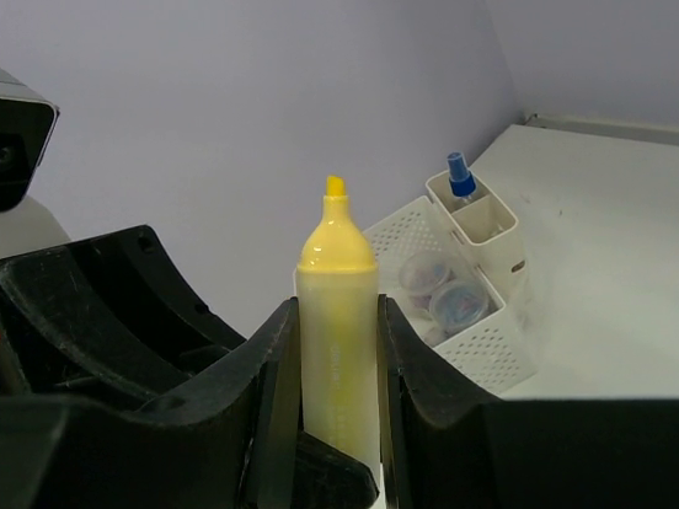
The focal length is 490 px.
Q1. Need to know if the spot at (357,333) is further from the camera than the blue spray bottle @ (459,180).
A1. No

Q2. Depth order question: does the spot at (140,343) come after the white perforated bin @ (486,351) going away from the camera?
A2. No

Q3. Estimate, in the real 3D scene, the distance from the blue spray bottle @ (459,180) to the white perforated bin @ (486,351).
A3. Approx. 15.5 cm

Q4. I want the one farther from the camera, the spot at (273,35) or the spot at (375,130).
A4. The spot at (375,130)

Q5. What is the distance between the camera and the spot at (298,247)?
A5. Approx. 62.5 cm

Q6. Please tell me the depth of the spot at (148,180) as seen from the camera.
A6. Approx. 51.0 cm

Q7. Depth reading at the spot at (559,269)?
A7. Approx. 50.2 cm

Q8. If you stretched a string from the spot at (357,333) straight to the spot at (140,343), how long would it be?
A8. Approx. 6.4 cm

